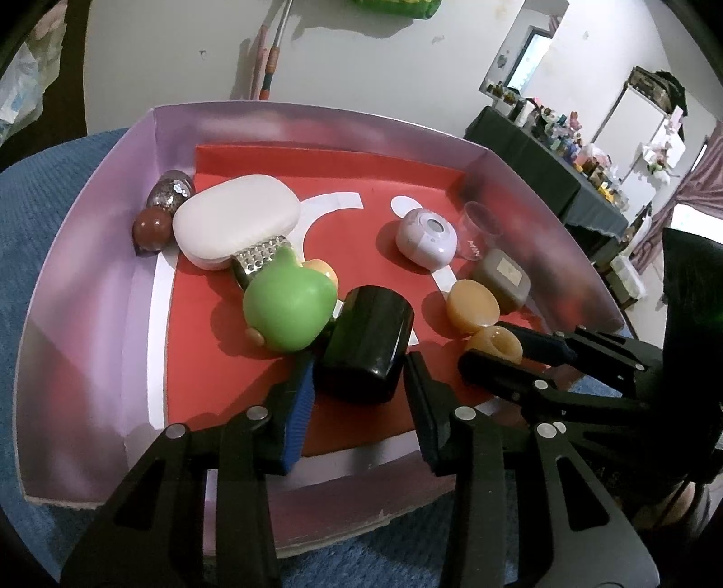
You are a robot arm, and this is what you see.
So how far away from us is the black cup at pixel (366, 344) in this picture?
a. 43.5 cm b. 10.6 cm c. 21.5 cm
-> b.
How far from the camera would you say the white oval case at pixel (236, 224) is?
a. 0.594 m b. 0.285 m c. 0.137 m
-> c.
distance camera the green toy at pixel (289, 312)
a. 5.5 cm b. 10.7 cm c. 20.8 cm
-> b.
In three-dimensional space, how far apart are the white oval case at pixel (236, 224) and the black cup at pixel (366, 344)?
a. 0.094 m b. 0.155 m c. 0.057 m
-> a.
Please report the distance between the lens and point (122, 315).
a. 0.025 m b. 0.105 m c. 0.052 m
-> b.
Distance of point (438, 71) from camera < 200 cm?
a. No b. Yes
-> b.
